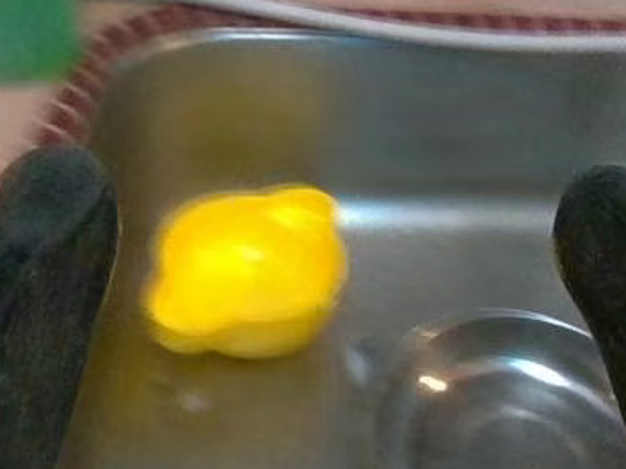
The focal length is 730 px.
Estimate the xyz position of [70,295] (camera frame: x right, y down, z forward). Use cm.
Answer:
(-2.8, 0.7, 8.2)

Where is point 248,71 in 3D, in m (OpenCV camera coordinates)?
(-0.041, -0.102, 0.439)

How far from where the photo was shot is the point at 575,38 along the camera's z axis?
43.9 cm

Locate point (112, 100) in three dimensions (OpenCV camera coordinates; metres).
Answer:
(-0.109, -0.073, 0.378)

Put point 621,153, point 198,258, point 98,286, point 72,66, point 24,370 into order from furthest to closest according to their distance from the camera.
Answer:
point 621,153, point 198,258, point 72,66, point 98,286, point 24,370

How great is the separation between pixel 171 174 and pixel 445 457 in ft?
0.746

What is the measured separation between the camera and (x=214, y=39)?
1.390 ft

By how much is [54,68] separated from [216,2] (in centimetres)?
12.4

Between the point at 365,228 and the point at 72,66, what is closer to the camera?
the point at 72,66

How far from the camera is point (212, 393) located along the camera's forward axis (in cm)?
40.4

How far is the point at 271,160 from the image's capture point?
0.475m

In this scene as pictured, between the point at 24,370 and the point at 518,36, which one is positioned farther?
the point at 518,36

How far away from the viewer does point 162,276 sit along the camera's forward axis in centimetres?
40.3

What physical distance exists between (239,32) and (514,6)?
0.191 m

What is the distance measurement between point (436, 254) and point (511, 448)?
151mm

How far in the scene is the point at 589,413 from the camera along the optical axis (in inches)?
15.39

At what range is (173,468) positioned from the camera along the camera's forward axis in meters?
0.372

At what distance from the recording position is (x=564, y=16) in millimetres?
465

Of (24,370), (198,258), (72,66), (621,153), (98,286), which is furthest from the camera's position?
(621,153)

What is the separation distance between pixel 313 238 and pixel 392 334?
7.6cm

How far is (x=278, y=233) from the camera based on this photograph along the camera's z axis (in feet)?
1.477

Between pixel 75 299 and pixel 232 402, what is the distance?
1.086 feet

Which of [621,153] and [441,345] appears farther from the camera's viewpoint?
[621,153]
